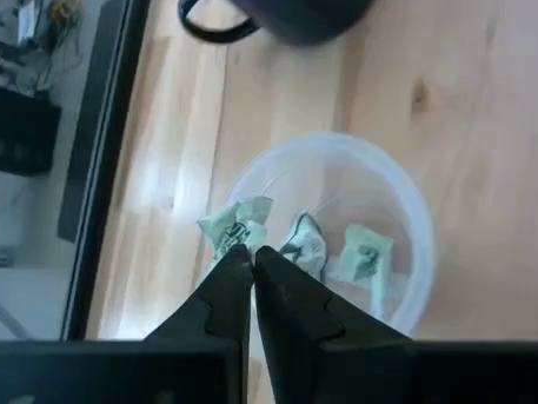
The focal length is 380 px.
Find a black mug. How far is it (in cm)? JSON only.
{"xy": [306, 10], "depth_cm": 21.3}
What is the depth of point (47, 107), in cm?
233.2
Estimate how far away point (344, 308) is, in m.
0.07
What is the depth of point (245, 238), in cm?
12.7
